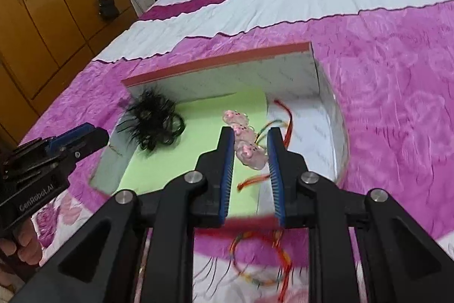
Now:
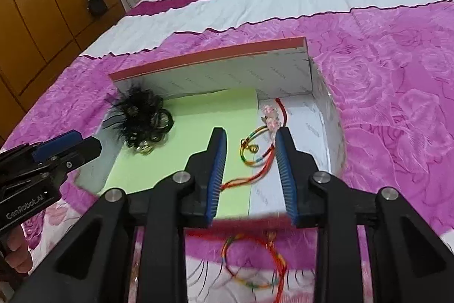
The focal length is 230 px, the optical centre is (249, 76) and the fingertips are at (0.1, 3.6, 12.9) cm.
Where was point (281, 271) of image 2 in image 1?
[286, 268]
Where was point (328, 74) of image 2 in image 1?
[335, 77]
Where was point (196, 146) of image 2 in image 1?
[206, 147]
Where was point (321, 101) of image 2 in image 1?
[328, 103]
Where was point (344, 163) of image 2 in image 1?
[347, 164]
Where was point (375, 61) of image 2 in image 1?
[382, 63]
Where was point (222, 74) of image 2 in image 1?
[232, 78]
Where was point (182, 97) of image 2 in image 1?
[193, 101]
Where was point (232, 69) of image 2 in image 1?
[242, 74]
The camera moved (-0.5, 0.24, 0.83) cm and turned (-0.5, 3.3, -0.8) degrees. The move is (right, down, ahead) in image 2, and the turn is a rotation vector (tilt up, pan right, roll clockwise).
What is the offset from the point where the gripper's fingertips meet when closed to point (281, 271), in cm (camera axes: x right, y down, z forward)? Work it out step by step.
Same point in image 1: (286, 268)
Lens distortion: large, but it has little effect on this depth
Without the rotation = (286, 268) rotated by (0.5, -3.3, 0.8) degrees = (270, 264)
Shift in x = 270 - 281 = -11 px
Pixels from centre = 270 - 249 = 21 px
Depth = (focal length · move right - pixels from centre · move ahead) / shift = (230 · (-0.5) - 21 · 0.83) / (-11) = (-115 - 17.43) / (-11) = -132.43 / (-11) = 12.0 cm
Right of the camera ≈ 2.3 cm
Down from the camera ≈ 14.0 cm
From the fingertips = (right, down, depth) - fingertips = (2.3, 14.0, 12.0) - (0.1, 3.6, 12.9) = (2.2, 10.4, -0.9) cm
Between the fingers? no
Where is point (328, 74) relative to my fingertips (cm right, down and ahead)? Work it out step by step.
Same point in image 1: (335, 77)
Lens distortion: small
Without the rotation = (335, 77) rotated by (0.5, -3.3, 0.8) degrees = (320, 76)
Shift in x = 320 - 328 = -8 px, too small to triangulate
Depth by eye ≈ 27.9 cm
Right of the camera ≈ 9.9 cm
Down from the camera ≈ -0.2 cm
From the fingertips = (right, down, depth) - fingertips = (9.9, -0.2, 27.9) - (0.1, 3.6, 12.9) = (9.8, -3.8, 15.0) cm
Between the fingers? no
